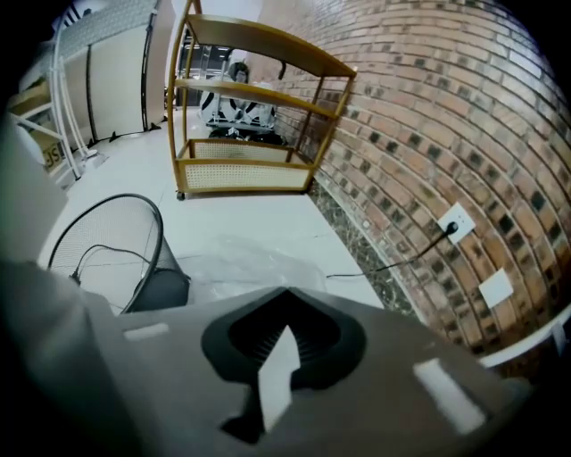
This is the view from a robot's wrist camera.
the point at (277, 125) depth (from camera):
43.6 in
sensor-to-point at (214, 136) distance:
35.7 in
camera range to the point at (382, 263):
17.6 in
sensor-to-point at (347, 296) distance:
16.9 in
